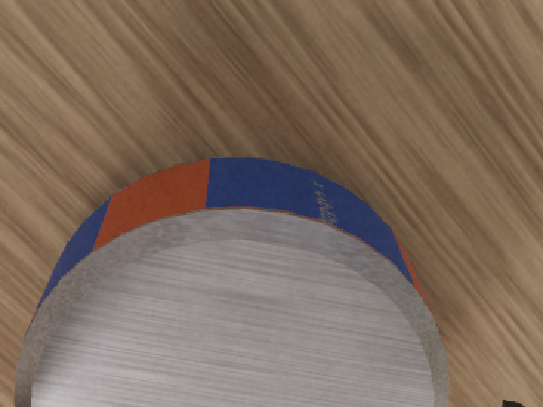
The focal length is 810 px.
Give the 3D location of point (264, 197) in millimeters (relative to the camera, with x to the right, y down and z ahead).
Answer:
(-1, -1, 150)

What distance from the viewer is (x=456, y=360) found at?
0.197m

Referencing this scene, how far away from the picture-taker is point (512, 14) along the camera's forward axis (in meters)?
0.164

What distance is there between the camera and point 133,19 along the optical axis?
0.529 feet

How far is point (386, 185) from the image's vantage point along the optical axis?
17.8 cm

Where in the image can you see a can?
(233, 355)

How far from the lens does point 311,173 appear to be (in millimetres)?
169

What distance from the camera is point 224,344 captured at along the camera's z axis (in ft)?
0.496

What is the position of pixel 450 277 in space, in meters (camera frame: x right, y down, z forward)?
(0.041, 0.017, 0.188)

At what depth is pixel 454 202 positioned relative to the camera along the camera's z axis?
180 millimetres

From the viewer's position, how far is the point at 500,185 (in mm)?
179
